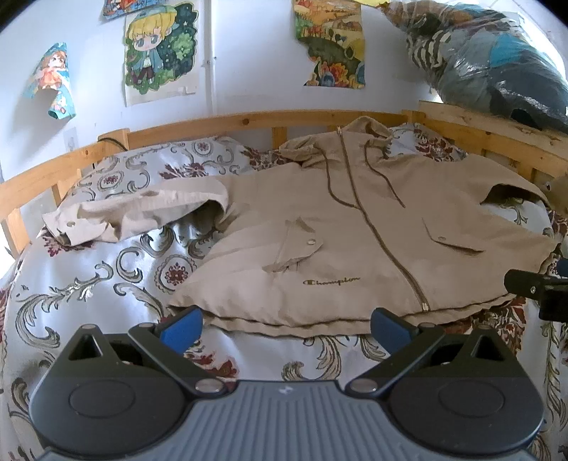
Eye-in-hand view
### Which is more close to camera, point <97, 155> or the beige hooded Champion jacket seen at <355, 241>? Use a full sentence.
Of point <97, 155> and the beige hooded Champion jacket seen at <355, 241>, the lower depth value goes to the beige hooded Champion jacket seen at <355, 241>.

### Tell me the distance from the viewpoint to point <476, 194>. I need it in m. Use a full sentence.
From where the picture was taken, point <476, 194> is about 0.448 meters away.

### Tell me the distance from the camera to the wooden rail seen at <178, 131>. I need it in m. Use a full sentence.
From the lens, the wooden rail seen at <178, 131> is about 0.727 meters away.

### Which one is more distant from the lens: point <322, 265> or point <437, 131>? Use a full sentence.
When point <322, 265> and point <437, 131> are compared by camera distance, the farther is point <437, 131>.

### What's the depth of point <91, 254> in this frame, in m? Use a full sentence.
The camera depth at point <91, 254> is 0.293 meters.

### Of point <350, 372> and the floral cover seen at <107, 284>, is the latter farther from the camera? (yes/no)
Yes

### I need the actual distance from the floral cover seen at <107, 284> to point <476, 194>, not the on-screen one. I need it in m. Use a full sentence.
A straight line from the floral cover seen at <107, 284> to point <476, 194> would be 0.668 meters long.

### How far does the camera sit from point <145, 109>, in m? Use a full sentence.
Relative to the camera, point <145, 109> sits at a depth of 0.728 meters.

